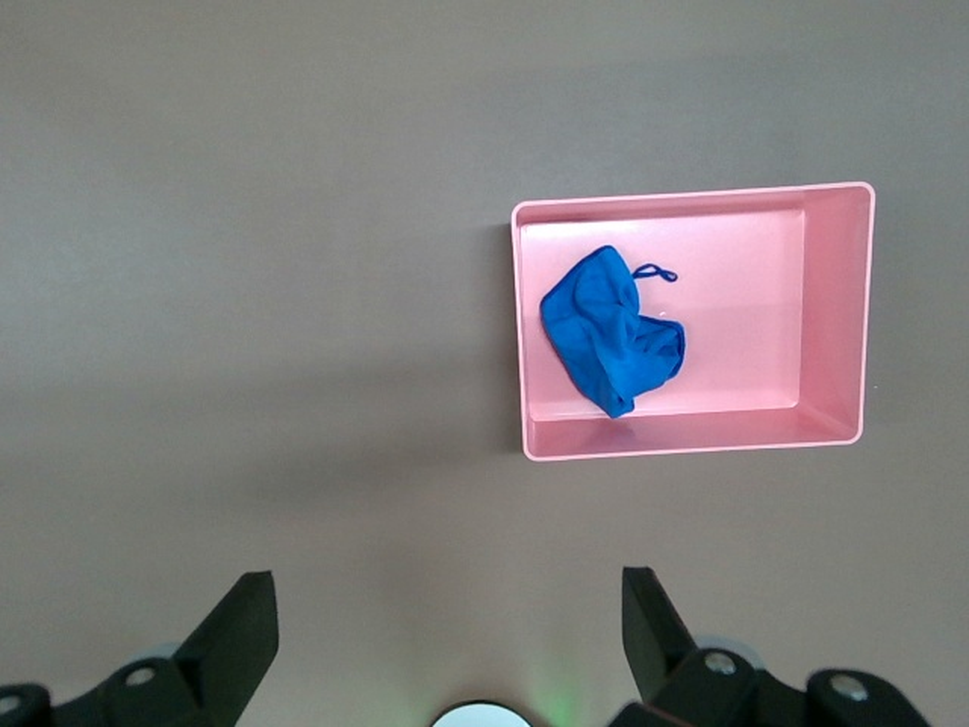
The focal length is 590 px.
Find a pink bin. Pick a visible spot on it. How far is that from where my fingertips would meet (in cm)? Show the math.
Where the fingertips would meet: pixel (449, 579), depth ~ 16.4 cm
Pink bin: pixel (768, 299), depth ~ 62.5 cm
Ahead = object depth - fingertip depth = 62.5 - 16.4 = 46.1 cm
Right of the fingertips ~ 31.1 cm
Down from the fingertips ~ -13.1 cm
Total distance = sqrt(ahead**2 + right**2 + down**2) = sqrt(46.1**2 + 31.1**2 + (-13.1)**2) = 57.1 cm
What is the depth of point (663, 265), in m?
0.622
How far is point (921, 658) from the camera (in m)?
0.701
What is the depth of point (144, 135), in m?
0.607
